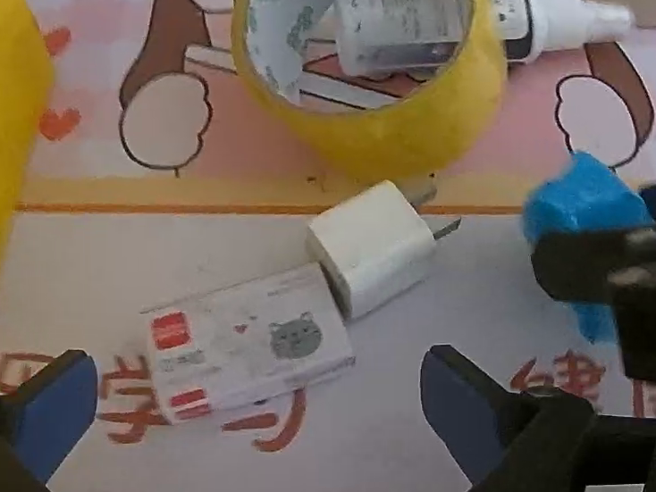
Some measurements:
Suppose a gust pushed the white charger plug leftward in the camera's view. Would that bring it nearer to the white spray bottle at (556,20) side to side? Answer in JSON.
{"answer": "no"}
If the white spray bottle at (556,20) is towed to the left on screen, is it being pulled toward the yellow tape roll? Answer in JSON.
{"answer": "yes"}
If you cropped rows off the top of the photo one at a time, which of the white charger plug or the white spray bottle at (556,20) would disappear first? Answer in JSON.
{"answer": "the white spray bottle"}
